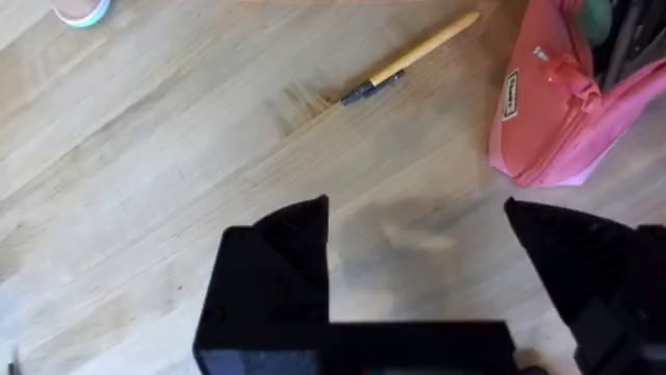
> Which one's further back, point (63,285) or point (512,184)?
The farther one is point (63,285).
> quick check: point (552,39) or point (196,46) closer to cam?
The nearer one is point (552,39).
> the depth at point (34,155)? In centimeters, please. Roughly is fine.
Close to 46 centimeters.
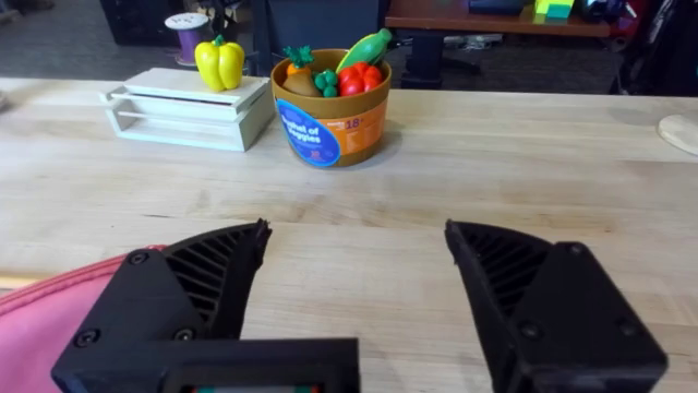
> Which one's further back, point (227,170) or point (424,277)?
The farther one is point (227,170).
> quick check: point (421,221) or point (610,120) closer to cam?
The nearer one is point (421,221).
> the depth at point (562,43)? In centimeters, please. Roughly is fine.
Close to 283 centimeters.
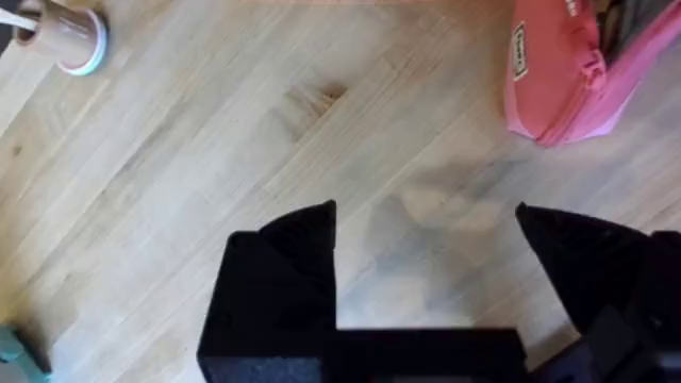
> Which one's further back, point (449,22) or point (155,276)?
The farther one is point (155,276).
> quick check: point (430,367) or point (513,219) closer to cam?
The nearer one is point (430,367).
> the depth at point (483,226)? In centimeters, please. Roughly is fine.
Close to 33 centimeters.
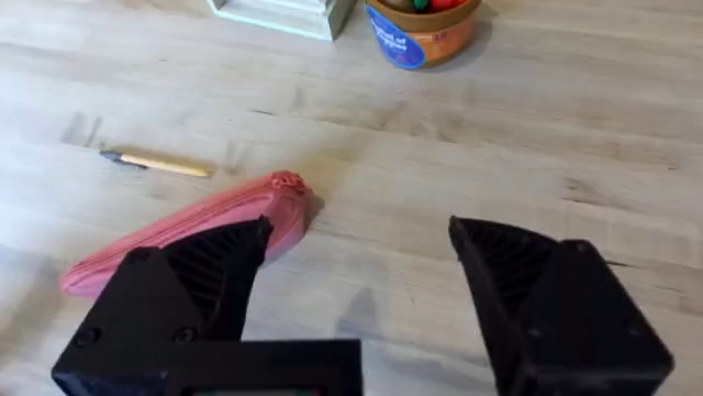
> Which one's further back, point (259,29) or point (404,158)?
The farther one is point (259,29).
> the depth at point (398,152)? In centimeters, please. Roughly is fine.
Close to 46 centimeters.
